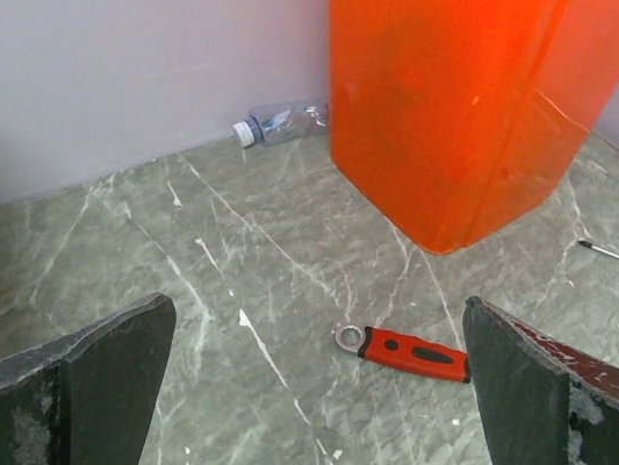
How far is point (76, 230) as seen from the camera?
1.962 feet

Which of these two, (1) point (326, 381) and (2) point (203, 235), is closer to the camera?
(1) point (326, 381)

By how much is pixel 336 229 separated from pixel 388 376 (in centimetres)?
19.5

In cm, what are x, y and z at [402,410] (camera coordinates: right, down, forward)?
(8.6, 16.4, 45.4)

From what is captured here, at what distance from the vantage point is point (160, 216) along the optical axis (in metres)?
0.614

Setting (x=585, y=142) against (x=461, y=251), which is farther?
(x=585, y=142)

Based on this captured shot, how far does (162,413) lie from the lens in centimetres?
45.2

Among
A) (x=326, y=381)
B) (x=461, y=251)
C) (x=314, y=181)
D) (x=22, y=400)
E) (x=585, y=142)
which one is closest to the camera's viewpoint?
(x=22, y=400)

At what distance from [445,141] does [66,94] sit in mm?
422

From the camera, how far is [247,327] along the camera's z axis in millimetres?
512

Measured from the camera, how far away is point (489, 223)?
22.49 inches

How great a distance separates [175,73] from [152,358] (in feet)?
1.829

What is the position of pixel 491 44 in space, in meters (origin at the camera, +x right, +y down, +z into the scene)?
(0.139, -0.143, 0.377)

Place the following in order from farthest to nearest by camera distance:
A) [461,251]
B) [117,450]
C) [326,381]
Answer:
1. [461,251]
2. [326,381]
3. [117,450]

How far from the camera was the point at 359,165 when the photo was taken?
62.2 cm

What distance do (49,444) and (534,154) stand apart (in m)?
0.513

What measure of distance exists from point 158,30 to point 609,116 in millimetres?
678

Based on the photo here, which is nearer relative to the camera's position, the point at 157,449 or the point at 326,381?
the point at 157,449

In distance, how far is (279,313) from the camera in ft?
1.719

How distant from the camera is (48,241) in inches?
23.09

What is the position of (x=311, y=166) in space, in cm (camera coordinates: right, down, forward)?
(0.4, -8.8, 68.0)

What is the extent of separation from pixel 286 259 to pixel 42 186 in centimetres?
32.0

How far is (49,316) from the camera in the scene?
51.9cm
